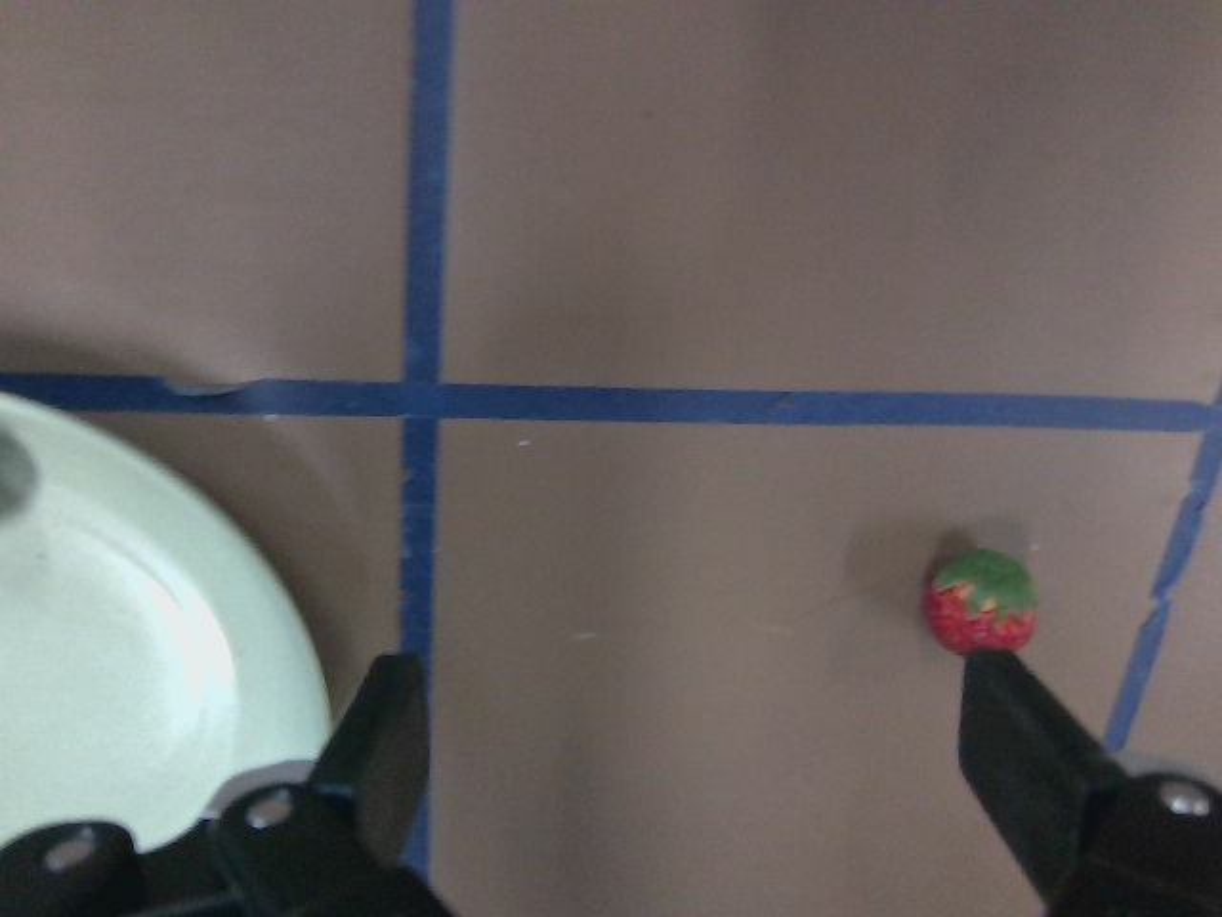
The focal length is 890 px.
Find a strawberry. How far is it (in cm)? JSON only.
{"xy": [982, 600], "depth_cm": 25.6}
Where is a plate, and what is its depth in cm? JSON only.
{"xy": [159, 663], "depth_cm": 24.5}
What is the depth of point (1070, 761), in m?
0.11
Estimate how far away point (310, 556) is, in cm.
24.7
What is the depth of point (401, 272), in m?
0.22
